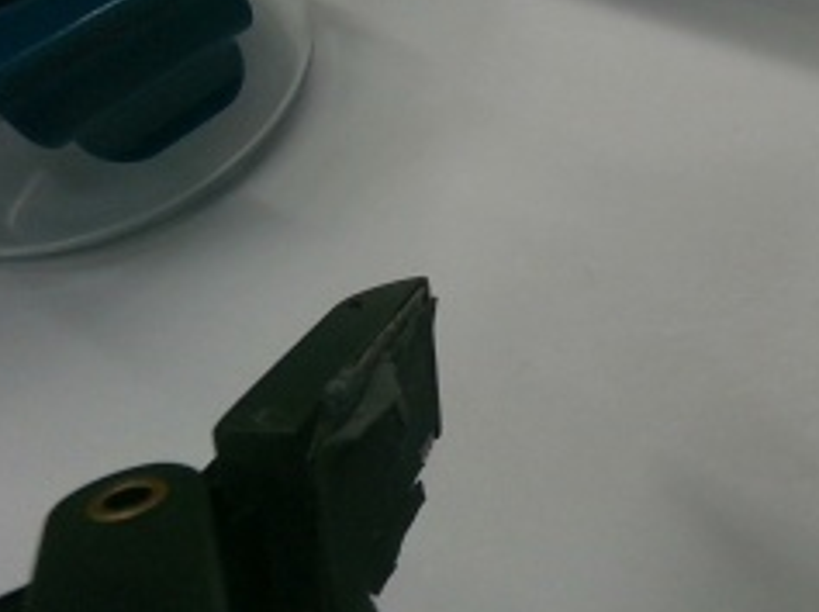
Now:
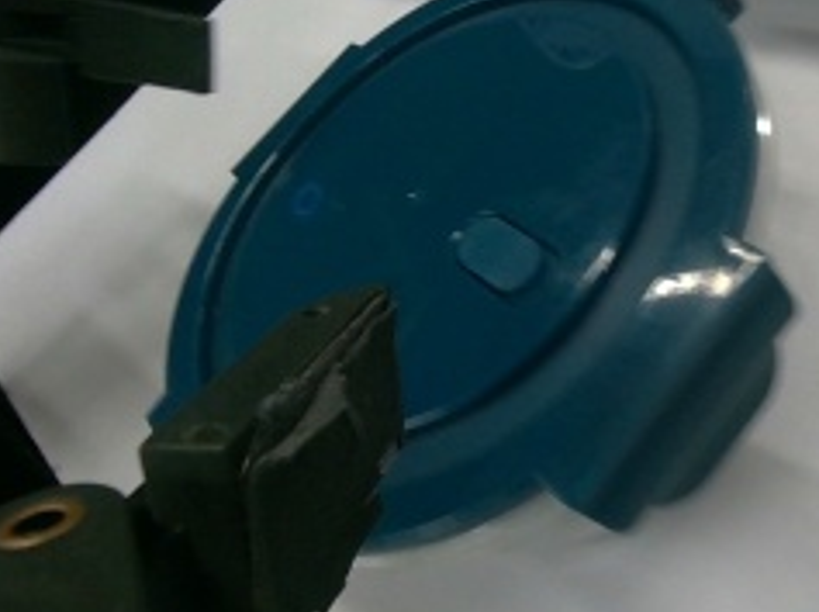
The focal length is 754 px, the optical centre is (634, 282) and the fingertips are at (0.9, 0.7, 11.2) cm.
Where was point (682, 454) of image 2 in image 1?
[118, 105]
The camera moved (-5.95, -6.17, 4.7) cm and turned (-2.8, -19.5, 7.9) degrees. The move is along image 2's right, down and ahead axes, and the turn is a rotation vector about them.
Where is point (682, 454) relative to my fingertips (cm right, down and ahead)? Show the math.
Same point in image 1: (118, 105)
Lens distortion: small
With the camera's turn undone = (118, 105) rotated by (2.8, 19.5, -7.9) degrees = (412, 142)
Shift in y = 142 - 454 = -312 px
Pixels from centre = 142 - 282 = -140 px
Depth = (focal length * move down - pixels from centre * move ahead) / shift = (754 * (-6.17) - (-140) * 4.7) / (-312) = (-4652.18 - (-658)) / (-312) = -3994.18 / (-312) = 12.8 cm
Right of the camera = (x - centre x) * depth / focal length = (682 - 634) * 12.8 / 754 = 0.8 cm
Down from the camera = (y - centre y) * depth / focal length = (454 - 282) * 12.8 / 754 = 2.9 cm
From the fingertips = (right, down, depth) - fingertips = (0.8, 2.9, 12.8) - (0.9, 0.7, 11.2) = (-0.1, 2.2, 1.6) cm
If I closed now, would that point be between the fingertips? no
